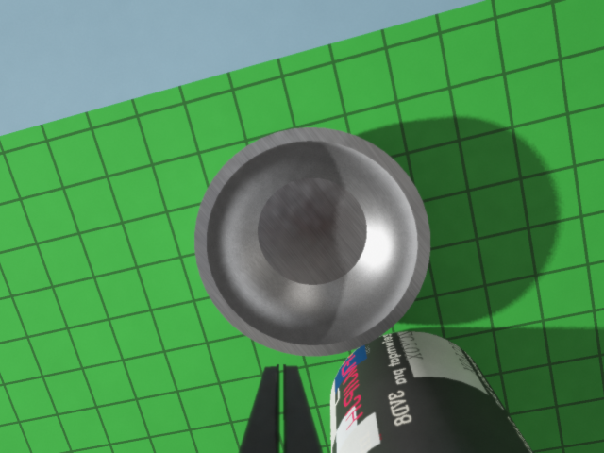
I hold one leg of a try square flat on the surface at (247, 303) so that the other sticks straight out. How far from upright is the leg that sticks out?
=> 67 degrees
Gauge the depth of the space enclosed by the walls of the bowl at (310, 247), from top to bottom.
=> 2.7 cm
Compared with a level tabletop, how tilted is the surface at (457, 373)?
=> 90 degrees
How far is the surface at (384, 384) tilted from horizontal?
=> 90 degrees
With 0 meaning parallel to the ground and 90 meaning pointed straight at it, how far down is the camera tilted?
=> 78 degrees
